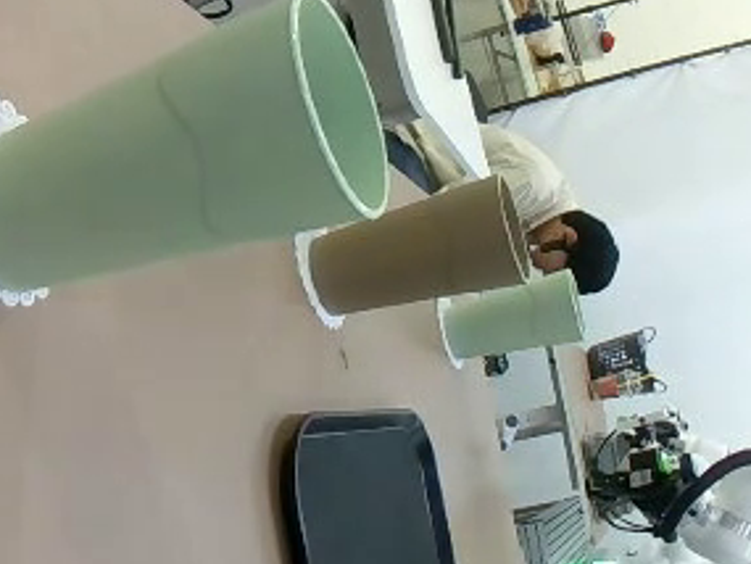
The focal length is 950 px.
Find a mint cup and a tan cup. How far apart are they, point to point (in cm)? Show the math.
Mint cup: pixel (246, 138), depth: about 30.7 cm
Tan cup: pixel (449, 243), depth: about 68.6 cm
Gap in the image plane: about 12.3 cm
Depth gap = 68.6 - 30.7 = 37.9 cm
Total distance = sqrt(gap in the image plane^2 + depth gap^2) = sqrt(12.3^2 + 37.9^2) = 39.8 cm
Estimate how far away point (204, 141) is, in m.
0.31
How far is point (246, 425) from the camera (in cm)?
57.4
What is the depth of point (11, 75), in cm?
41.8
